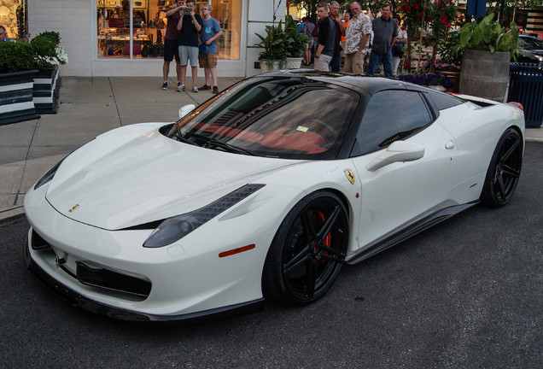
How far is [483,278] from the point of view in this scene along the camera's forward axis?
408cm

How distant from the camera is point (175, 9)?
11.3 m

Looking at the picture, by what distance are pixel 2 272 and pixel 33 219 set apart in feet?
2.47

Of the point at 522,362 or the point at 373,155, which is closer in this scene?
the point at 522,362

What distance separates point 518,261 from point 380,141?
147 centimetres

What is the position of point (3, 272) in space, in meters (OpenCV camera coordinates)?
(-1.81, 0.60, 3.84)

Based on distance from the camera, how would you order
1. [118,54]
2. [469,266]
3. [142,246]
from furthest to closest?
[118,54] > [469,266] > [142,246]

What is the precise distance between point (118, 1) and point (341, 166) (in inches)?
467

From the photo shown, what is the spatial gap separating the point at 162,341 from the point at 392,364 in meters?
1.24

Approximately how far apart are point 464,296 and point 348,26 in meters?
8.52

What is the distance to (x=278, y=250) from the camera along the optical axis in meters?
3.20

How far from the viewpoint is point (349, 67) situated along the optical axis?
1158 cm

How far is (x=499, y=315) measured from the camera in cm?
356

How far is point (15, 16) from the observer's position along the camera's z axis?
12789 mm

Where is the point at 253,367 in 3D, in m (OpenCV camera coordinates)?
(-0.09, 0.94, 2.92)

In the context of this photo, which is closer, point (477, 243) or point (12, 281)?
point (12, 281)

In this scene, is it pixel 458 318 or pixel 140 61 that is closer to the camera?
pixel 458 318

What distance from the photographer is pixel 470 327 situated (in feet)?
11.2

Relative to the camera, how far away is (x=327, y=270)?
12.1 ft

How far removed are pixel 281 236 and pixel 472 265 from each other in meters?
1.86

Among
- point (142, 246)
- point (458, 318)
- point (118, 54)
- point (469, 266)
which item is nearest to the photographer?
point (142, 246)

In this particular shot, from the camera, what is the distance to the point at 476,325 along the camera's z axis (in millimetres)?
3426

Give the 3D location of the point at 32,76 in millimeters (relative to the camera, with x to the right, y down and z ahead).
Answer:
(-3554, -1609, 8477)
